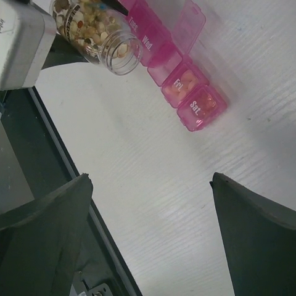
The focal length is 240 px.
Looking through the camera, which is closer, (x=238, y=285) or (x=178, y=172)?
(x=238, y=285)

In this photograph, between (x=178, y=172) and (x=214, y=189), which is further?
(x=178, y=172)

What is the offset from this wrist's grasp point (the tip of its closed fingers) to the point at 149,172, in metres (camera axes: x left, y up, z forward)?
(0.000, -0.010, 0.143)

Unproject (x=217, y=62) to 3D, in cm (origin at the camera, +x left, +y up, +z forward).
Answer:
(-6.5, 7.9, 22.2)

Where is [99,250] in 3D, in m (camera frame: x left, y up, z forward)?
(0.077, -0.163, 0.379)

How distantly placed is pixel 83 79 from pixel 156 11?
0.144 m

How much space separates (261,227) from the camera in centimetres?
8.2

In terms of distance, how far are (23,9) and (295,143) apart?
0.657ft

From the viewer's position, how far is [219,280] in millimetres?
252

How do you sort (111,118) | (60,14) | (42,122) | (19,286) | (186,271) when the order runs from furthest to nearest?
(42,122), (111,118), (186,271), (60,14), (19,286)

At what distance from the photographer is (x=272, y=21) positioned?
19.0 cm

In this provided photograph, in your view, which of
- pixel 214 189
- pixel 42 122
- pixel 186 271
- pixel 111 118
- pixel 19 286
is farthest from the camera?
pixel 42 122

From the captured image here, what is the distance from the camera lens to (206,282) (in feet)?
0.863

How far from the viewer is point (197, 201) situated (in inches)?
10.08

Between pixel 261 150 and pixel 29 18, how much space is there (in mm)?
192

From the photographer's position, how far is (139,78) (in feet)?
0.929

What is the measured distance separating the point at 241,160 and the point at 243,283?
0.138m

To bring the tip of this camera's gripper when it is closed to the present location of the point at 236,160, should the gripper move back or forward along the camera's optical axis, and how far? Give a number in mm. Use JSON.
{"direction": "forward", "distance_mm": 74}

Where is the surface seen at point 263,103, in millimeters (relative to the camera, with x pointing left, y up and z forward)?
(-98, 38, 202)

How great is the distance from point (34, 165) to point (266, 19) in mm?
448

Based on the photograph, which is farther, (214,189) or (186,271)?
(186,271)

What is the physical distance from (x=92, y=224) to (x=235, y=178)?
25.6 cm

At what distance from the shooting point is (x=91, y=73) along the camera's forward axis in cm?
33.6

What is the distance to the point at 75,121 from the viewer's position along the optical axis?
37.5 cm

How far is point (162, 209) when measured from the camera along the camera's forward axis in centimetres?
28.8

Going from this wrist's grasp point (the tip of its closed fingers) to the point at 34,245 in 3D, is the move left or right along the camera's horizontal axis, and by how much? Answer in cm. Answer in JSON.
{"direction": "left", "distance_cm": 4.0}

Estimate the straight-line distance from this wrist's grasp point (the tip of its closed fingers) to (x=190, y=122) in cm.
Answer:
9.3
